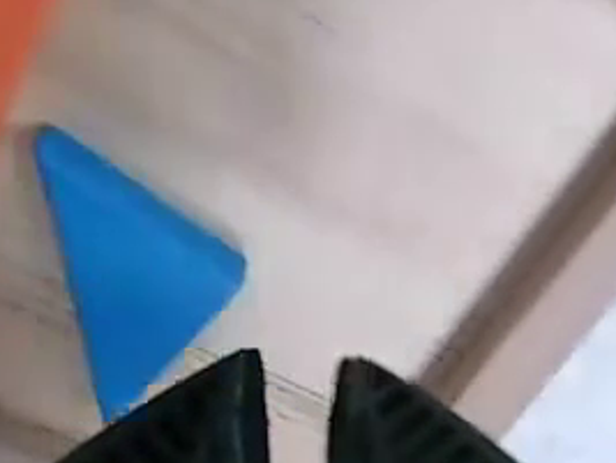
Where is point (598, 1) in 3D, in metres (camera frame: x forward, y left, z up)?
(0.133, -0.037, 0.029)

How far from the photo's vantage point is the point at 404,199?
0.15m

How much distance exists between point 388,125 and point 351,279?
0.082 feet

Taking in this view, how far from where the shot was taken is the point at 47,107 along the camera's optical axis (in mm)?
143

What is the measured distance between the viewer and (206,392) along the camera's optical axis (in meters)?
0.12

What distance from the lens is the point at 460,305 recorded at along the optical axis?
15.6 cm

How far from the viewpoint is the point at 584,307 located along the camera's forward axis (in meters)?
0.16

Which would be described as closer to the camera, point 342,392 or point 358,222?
point 342,392

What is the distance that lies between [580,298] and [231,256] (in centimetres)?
5.1

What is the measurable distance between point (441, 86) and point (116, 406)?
0.07 m

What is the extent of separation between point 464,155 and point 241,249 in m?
0.04

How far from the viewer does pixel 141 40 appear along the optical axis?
5.43 inches

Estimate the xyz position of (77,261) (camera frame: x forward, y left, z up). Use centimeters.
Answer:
(15.0, 3.3, -0.4)

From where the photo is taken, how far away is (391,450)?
112 mm

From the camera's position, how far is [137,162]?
0.15m

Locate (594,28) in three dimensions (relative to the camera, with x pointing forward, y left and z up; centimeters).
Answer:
(13.5, -3.7, 2.6)

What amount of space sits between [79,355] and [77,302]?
0.040 ft

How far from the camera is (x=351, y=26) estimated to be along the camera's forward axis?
0.14 m

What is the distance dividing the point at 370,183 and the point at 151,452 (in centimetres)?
5.4

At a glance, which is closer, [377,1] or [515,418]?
[377,1]
